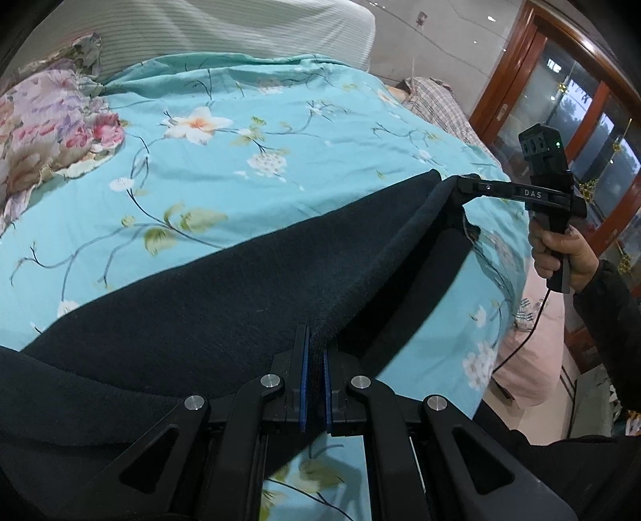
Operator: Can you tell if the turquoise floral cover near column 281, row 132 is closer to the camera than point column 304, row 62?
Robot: Yes.
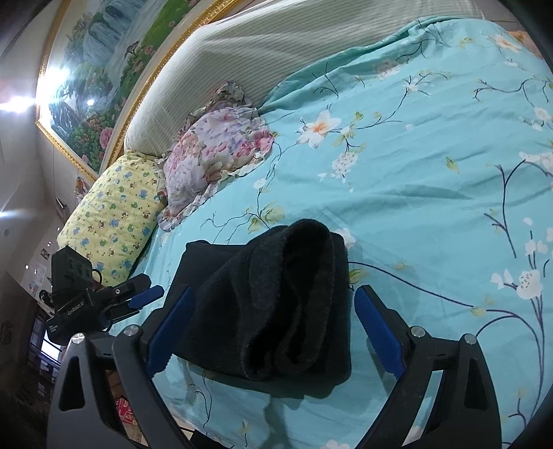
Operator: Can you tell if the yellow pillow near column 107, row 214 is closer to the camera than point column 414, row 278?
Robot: No.
